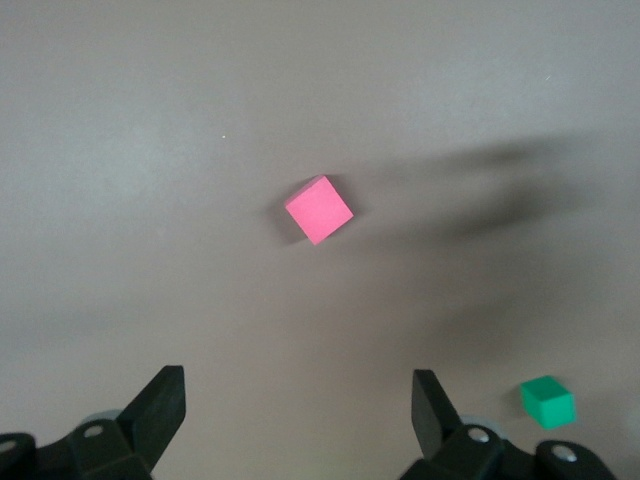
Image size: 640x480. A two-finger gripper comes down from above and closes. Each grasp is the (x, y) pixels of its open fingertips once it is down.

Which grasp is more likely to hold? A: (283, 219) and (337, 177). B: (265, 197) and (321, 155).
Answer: A

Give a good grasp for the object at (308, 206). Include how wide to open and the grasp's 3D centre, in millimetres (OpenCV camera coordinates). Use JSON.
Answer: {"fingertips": [[292, 227], [343, 188]], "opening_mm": 81, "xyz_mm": [-7, -46, 490]}

